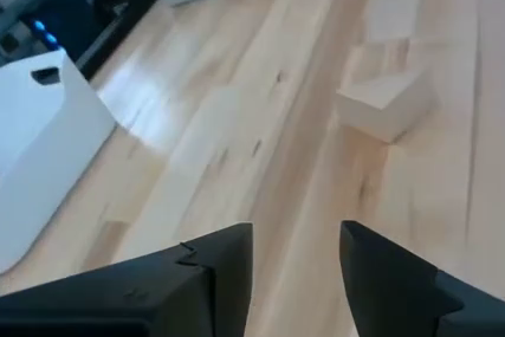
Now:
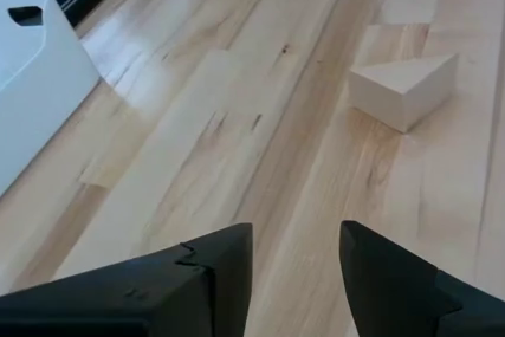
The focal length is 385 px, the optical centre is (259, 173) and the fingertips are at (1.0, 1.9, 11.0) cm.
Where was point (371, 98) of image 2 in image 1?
[356, 115]
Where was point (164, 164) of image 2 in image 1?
[177, 196]
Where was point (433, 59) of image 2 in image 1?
[408, 73]
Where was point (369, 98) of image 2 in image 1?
[355, 115]
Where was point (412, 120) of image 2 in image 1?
[397, 130]
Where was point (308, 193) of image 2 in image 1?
[307, 208]
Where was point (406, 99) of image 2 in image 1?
[386, 113]
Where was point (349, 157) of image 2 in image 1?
[343, 171]
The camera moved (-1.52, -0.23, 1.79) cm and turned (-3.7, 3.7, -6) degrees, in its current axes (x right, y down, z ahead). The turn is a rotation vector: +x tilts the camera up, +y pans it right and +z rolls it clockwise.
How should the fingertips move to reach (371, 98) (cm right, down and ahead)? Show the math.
Match in image 1: (356, 115)
Lens distortion: small
Corrected for the turn = (356, 115) rotated by (3.7, -3.7, 6) degrees = (338, 100)
Parallax in x = 338 - 371 = -33 px
Pixels from centre = 338 - 259 = 79 px
Depth = (focal length * move right - pixels from centre * move ahead) / parallax = (385 * (-1.52) - 79 * 1.79) / (-33) = (-585.2 - 141.41) / (-33) = -726.61 / (-33) = 22.0 cm
Right of the camera = (x - centre x) * depth / focal length = (371 - 259) * 22.0 / 385 = 6.4 cm
Down from the camera = (y - centre y) * depth / focal length = (98 - 173) * 22.0 / 385 = -4.3 cm
Offset = (right, down, depth) - fingertips = (6.4, -4.3, 22.0) - (1.0, 1.9, 11.0) = (5.4, -6.2, 11.0) cm
Between the fingers? no
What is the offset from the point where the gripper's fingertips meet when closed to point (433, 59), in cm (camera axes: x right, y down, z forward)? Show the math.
Match in image 1: (408, 73)
Lens distortion: small
Corrected for the turn = (408, 73) rotated by (3.7, -3.7, 6) degrees = (393, 64)
Parallax in x = 393 - 433 = -40 px
Pixels from centre = 393 - 259 = 134 px
Depth = (focal length * move right - pixels from centre * move ahead) / parallax = (385 * (-1.52) - 134 * 1.79) / (-40) = (-585.2 - 239.86) / (-40) = -825.06 / (-40) = 20.6 cm
Right of the camera = (x - centre x) * depth / focal length = (433 - 259) * 20.6 / 385 = 9.3 cm
Down from the camera = (y - centre y) * depth / focal length = (59 - 173) * 20.6 / 385 = -6.1 cm
Offset = (right, down, depth) - fingertips = (9.3, -6.1, 20.6) - (1.0, 1.9, 11.0) = (8.3, -8.0, 9.6) cm
Between the fingers? no
